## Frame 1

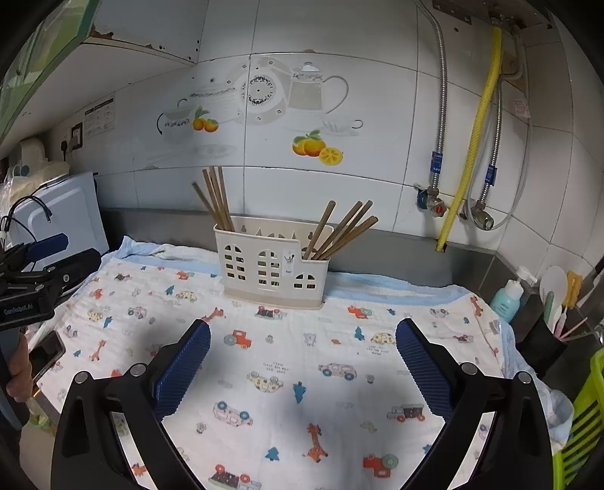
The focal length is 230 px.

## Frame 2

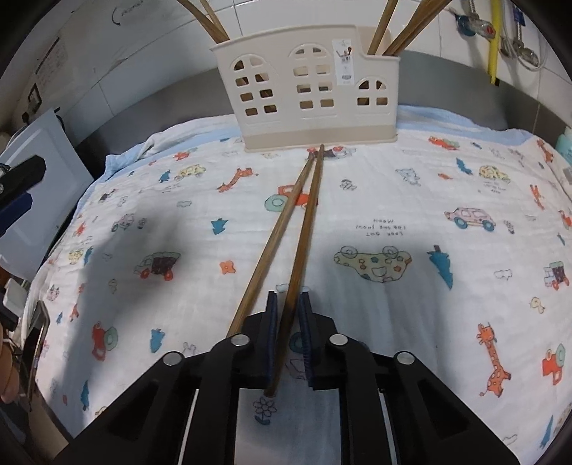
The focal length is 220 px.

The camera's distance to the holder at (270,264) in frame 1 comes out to 37.4 cm.
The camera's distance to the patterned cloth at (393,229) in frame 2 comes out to 14.6 cm.
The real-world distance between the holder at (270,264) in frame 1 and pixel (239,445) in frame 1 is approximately 27.5 cm.
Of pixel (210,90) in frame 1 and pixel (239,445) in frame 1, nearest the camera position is pixel (239,445) in frame 1.
